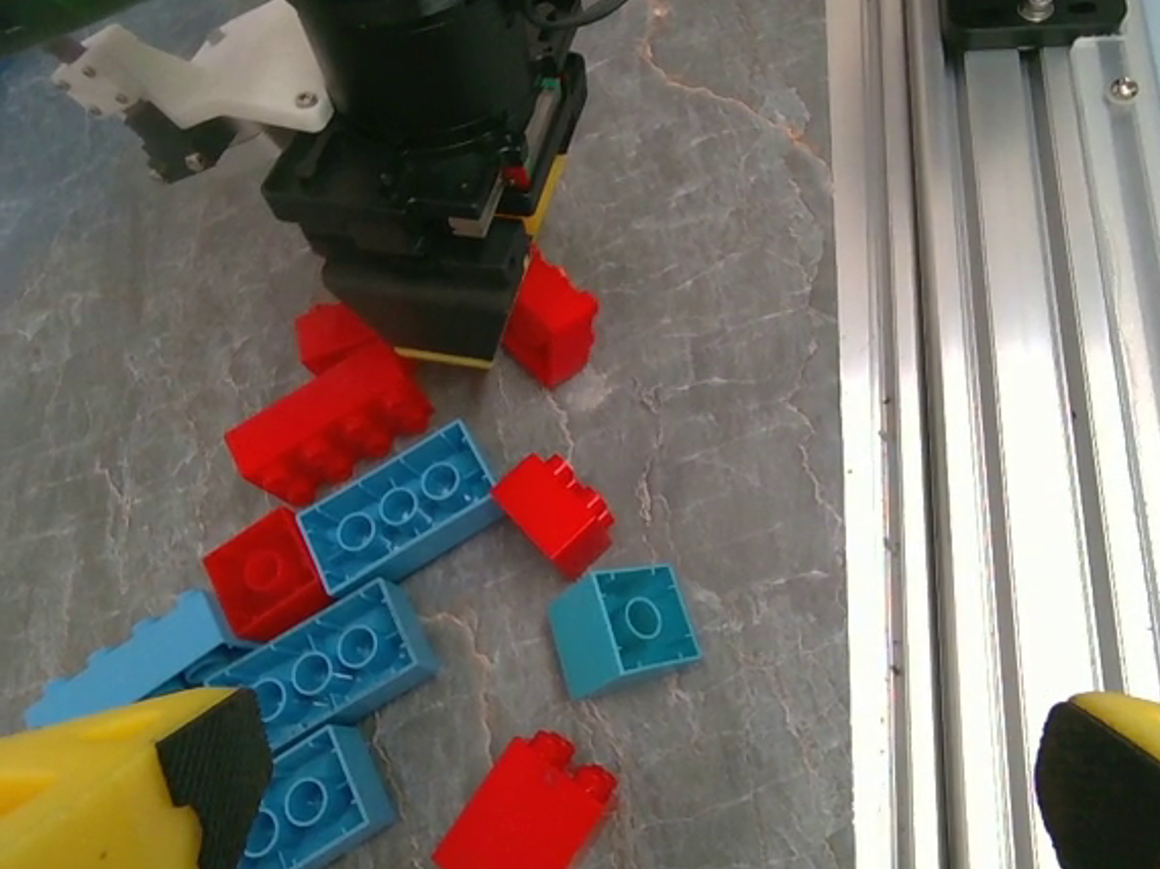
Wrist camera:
[request] In the horizontal range covered by the blue brick seen at x=423, y=500 and the light blue lego seen at x=622, y=627, is the light blue lego seen at x=622, y=627 at the left or right end?
[reply] Right.
[request] Which would be the incorrect pick if the instruction was 'take the one on the right in this view', the blue brick seen at x=423, y=500 or the light blue lego seen at x=622, y=627?
[reply] The blue brick.
[request] Turn the image upside down: which of the red lego seen at x=537, y=810 or the blue brick seen at x=423, y=500 would now appear higher?
[reply] The red lego.
[request] After a quarter turn clockwise of the image, which of the light blue lego seen at x=622, y=627 or the red lego seen at x=537, y=810 lies closer to the right edge?
[reply] The light blue lego.
